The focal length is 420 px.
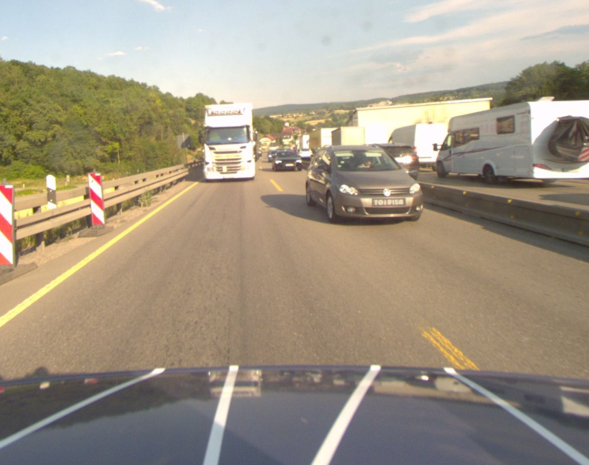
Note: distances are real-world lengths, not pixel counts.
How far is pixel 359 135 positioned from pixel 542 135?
26.6 metres

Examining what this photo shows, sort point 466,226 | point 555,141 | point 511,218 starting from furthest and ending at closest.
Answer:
point 555,141 → point 466,226 → point 511,218

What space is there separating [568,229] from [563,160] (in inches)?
291

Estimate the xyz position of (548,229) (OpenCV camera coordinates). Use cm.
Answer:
(391, -11, 736)

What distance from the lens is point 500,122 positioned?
15124mm

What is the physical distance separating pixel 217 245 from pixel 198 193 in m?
9.17

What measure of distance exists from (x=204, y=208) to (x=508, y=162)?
1021cm

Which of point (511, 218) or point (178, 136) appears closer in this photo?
point (511, 218)

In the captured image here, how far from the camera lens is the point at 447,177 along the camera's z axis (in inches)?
819

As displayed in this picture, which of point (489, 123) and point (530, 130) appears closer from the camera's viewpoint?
point (530, 130)

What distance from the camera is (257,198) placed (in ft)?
46.0

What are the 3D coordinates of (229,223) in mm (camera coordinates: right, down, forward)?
(-1528, -197, 9531)

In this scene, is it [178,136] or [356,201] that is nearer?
[356,201]

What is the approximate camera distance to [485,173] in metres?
17.3

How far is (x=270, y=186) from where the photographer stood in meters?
17.8

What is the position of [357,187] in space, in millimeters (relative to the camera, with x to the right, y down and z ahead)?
(1240, -953, 8881)

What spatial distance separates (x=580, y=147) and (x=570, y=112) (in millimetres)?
1450

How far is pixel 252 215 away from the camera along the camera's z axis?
418 inches

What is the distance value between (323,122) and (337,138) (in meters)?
8.77

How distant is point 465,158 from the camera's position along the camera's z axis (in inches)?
691

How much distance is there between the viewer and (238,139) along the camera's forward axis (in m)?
19.7

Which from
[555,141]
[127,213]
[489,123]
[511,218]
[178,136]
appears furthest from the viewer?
[178,136]

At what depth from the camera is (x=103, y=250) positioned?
704cm
